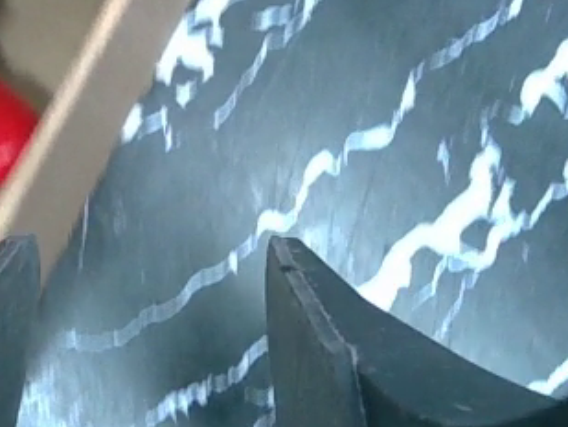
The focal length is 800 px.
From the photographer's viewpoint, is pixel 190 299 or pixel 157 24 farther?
pixel 190 299

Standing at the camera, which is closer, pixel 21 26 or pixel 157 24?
pixel 157 24

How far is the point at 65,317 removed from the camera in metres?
0.241

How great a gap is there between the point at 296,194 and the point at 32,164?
90mm

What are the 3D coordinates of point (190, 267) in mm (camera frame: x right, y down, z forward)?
(-29, 16, 244)

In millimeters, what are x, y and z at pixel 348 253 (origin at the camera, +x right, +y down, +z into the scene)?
(19, 12, 247)

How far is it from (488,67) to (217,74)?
0.277ft

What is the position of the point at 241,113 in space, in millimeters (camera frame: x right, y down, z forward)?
(-14, -32, 251)

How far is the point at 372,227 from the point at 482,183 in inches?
1.42

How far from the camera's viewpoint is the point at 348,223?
0.248m

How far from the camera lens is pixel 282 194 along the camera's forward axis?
248mm

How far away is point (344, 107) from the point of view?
25.2cm

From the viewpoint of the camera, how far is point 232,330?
0.243 m

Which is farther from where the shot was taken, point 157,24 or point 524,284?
point 524,284

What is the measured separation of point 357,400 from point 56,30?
0.660 feet

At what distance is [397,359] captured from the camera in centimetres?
8.8

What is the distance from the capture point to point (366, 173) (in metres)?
0.249

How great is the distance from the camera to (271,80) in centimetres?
25.2

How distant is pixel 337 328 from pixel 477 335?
15.8 centimetres

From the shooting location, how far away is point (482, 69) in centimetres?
25.5

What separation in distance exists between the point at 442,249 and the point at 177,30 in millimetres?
107
